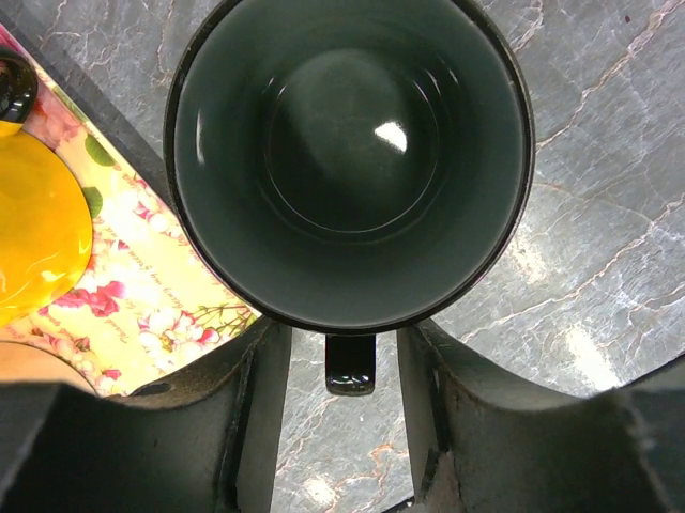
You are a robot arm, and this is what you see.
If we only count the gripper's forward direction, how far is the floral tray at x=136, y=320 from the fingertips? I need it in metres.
0.027 metres.
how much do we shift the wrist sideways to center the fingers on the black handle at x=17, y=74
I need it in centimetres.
Something like 12.4 centimetres left.
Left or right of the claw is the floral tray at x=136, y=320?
Left.
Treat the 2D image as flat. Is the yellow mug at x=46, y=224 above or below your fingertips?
The yellow mug at x=46, y=224 appears above the fingertips in the 2D image.
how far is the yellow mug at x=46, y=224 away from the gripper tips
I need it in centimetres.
I'd put it at 12.2 centimetres.
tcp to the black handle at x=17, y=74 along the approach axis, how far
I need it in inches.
That'd be 2.9 inches.
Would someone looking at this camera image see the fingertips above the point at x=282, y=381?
Yes.
